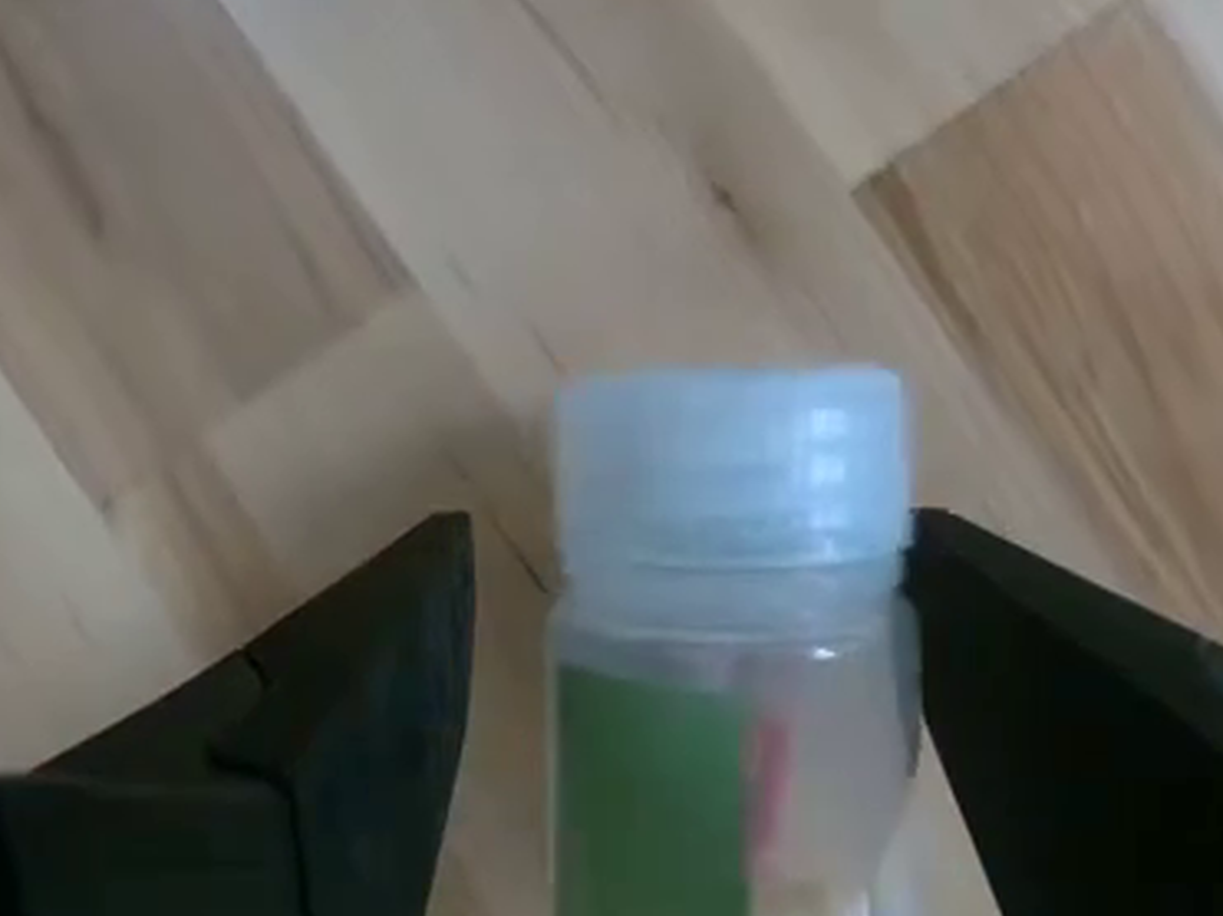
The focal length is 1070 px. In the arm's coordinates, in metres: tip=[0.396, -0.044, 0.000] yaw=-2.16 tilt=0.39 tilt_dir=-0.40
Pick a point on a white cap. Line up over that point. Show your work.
White cap: at (730, 466)
Spot straight below the gripper: (707, 548)
Gap right in the image ≈ 0.002 m
Gap up in the image ≈ 0.010 m
Image right, in the arm's axes = (cos(yaw), sin(yaw)) = (cos(-2.16), sin(-2.16)) = (-0.556, -0.831)
Image up, in the arm's axes = (-sin(yaw), cos(yaw)) = (0.831, -0.556)
Move = gap right × image right + gap up × image up = 0.002 × (-0.556, -0.831) + 0.010 × (0.831, -0.556) = (0.007, -0.007) m
Goal = tip + move = (0.396, -0.044) + (0.007, -0.007) = (0.403, -0.051) m
Length of the move = √(0.007² + (-0.007)²) = 0.010 m
Lined up already (within 0.02 m)? 0.010 < 0.02, so yes
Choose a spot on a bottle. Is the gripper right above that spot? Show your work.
Bottle: at (730, 617)
Spot straight below the gripper: (707, 548)
Gap right in the image ≈ 0.001 m
Gap up in the image ≈ -0.004 m
Image right, in the arm's axes = (cos(yaw), sin(yaw)) = (cos(-2.16), sin(-2.16)) = (-0.556, -0.831)
Image up, in the arm's axes = (-sin(yaw), cos(yaw)) = (0.831, -0.556)
Move = gap right × image right + gap up × image up = 0.001 × (-0.556, -0.831) + (-0.004) × (0.831, -0.556) = (-0.004, 0.001) m
Goal = tip + move = (0.396, -0.044) + (-0.004, 0.001) = (0.392, -0.043) m
Length of the move = √((-0.004)² + 0.001²) = 0.004 m
Lined up (within 0.02 m)? 0.004 < 0.02, so yes
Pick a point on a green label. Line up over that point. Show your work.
Green label: at (651, 736)
Spot straight below the gripper: (707, 548)
Gap right in the image ≈ -0.005 m
Gap up in the image ≈ -0.016 m
Image right, in the arm's axes = (cos(yaw), sin(yaw)) = (cos(-2.16), sin(-2.16)) = (-0.556, -0.831)
Image up, in the arm's axes = (-sin(yaw), cos(yaw)) = (0.831, -0.556)
Move = gap right × image right + gap up × image up = -0.005 × (-0.556, -0.831) + (-0.016) × (0.831, -0.556) = (-0.011, 0.013) m
Goal = tip + move = (0.396, -0.044) + (-0.011, 0.013) = (0.385, -0.031) m
Length of the move = √((-0.011)² + 0.013²) = 0.017 m
Lined up already (within 0.02 m)? 0.017 < 0.02, so yes
